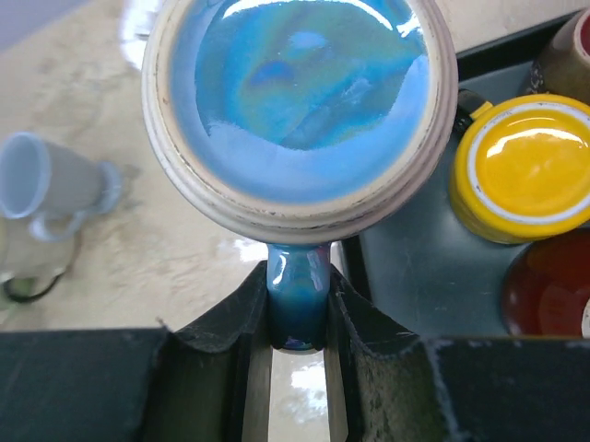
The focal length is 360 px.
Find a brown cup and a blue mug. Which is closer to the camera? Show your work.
Brown cup: at (560, 71), depth ≈ 21.0 cm
Blue mug: at (296, 128), depth ≈ 8.9 cm
Depths: 8.9 < 21.0
Closer: blue mug
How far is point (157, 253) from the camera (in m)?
0.40
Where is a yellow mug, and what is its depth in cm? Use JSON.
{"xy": [519, 189], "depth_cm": 20.3}
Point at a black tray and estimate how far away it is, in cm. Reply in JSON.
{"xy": [427, 272], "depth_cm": 30.0}
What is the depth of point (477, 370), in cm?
3.8
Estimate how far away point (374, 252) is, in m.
0.32
